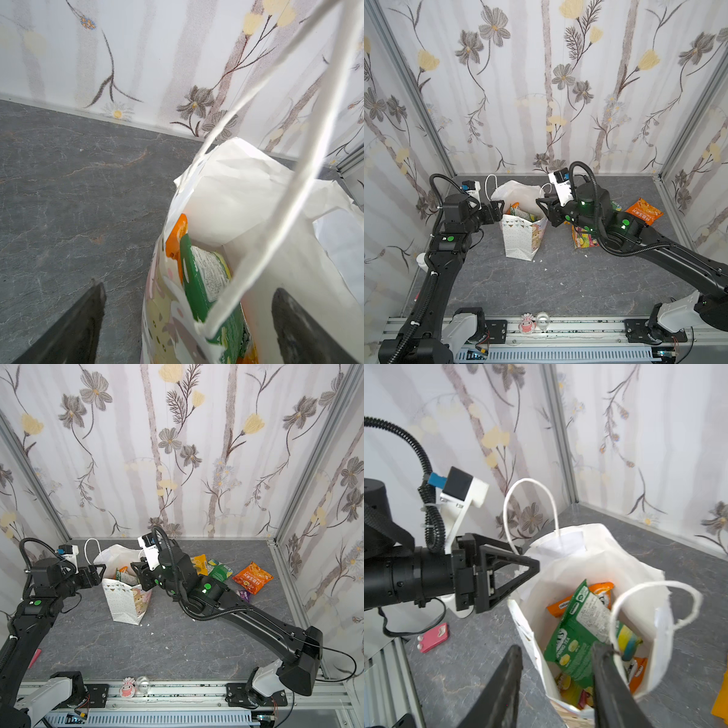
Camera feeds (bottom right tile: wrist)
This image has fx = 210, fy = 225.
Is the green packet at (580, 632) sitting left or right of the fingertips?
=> right
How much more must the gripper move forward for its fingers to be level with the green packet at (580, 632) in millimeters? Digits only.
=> 176
